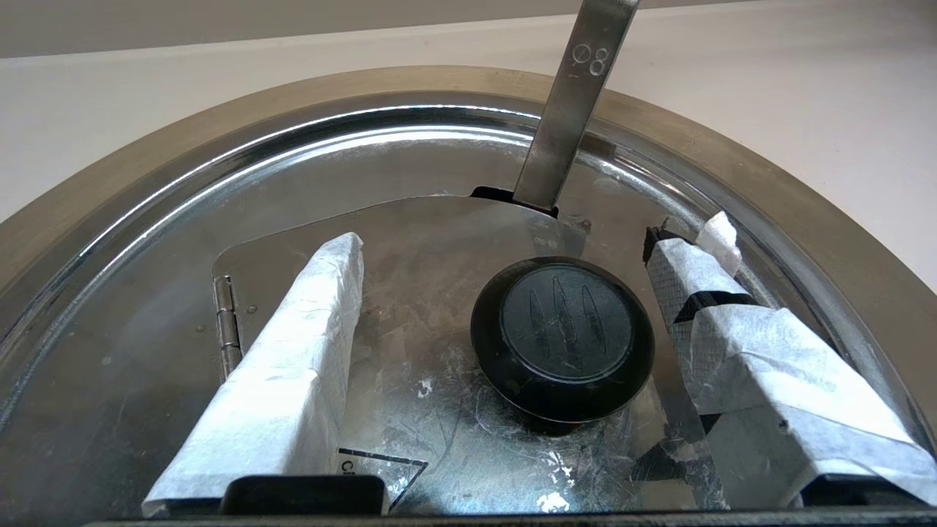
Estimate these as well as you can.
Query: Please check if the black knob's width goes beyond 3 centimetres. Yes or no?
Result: Yes
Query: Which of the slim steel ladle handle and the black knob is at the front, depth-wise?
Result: The black knob
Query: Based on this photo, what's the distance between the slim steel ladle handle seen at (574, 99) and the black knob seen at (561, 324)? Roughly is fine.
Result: 7 centimetres
